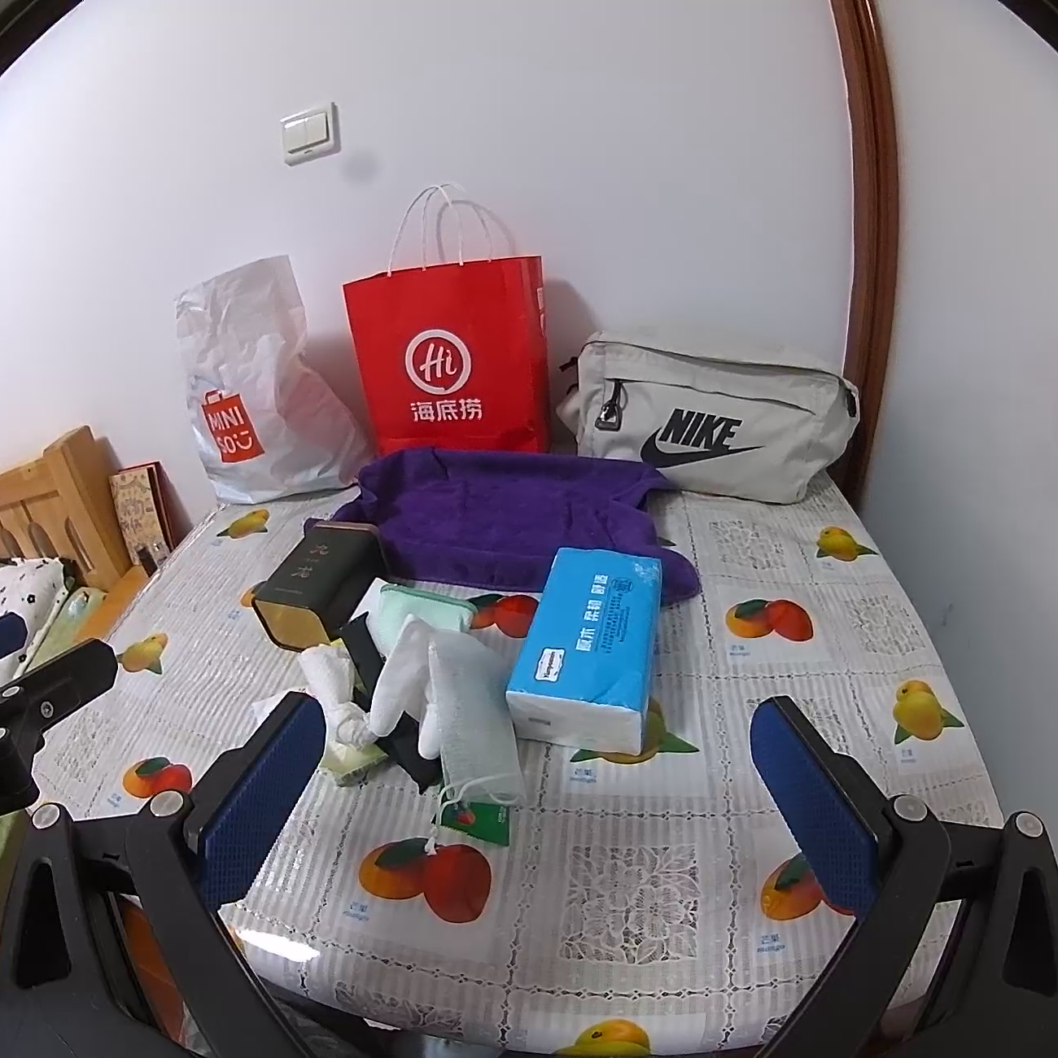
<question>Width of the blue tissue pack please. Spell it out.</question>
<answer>Three inches</answer>
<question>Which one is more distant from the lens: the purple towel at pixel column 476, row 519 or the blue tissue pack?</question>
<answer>The purple towel</answer>
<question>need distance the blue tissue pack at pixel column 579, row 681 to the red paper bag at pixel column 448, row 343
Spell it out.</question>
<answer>Seventeen inches</answer>
